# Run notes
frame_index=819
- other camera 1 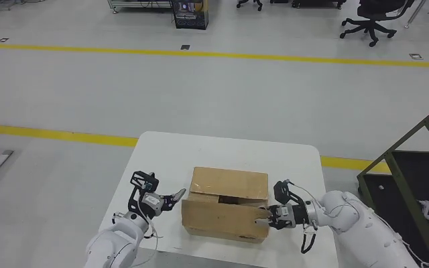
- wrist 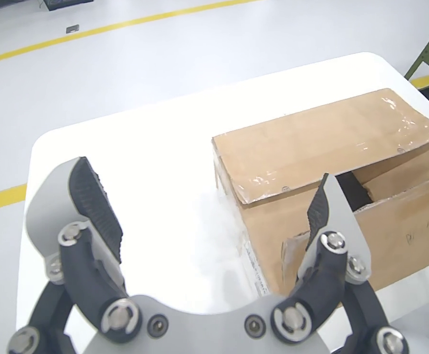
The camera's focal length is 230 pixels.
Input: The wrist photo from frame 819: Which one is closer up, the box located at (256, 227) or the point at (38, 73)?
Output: the box located at (256, 227)
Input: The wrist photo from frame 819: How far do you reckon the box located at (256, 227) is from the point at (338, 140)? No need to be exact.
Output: 169 mm
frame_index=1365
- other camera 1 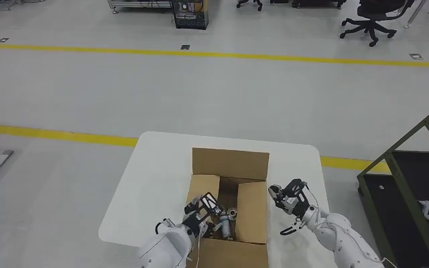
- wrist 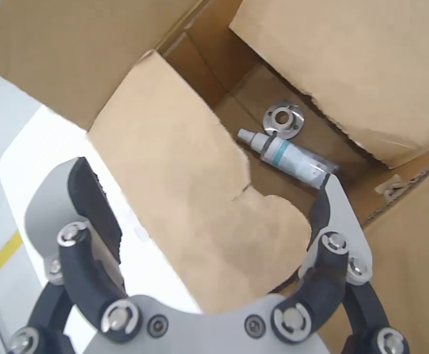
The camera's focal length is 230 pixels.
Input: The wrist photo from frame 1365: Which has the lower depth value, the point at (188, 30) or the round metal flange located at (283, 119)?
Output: the point at (188, 30)
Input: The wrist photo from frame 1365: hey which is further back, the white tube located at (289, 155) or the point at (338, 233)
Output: the white tube located at (289, 155)
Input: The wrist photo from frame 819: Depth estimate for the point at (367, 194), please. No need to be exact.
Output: 345 mm
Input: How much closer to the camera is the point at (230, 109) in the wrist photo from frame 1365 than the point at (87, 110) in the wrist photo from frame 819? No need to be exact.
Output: 1054 mm
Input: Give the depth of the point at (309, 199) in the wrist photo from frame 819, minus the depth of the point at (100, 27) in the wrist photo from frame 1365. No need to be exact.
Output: 85 mm
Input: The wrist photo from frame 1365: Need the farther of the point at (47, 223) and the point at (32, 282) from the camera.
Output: the point at (32, 282)
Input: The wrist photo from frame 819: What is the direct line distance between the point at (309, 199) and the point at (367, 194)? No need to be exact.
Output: 129 mm
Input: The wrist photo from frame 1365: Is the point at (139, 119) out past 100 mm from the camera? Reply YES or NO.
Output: YES
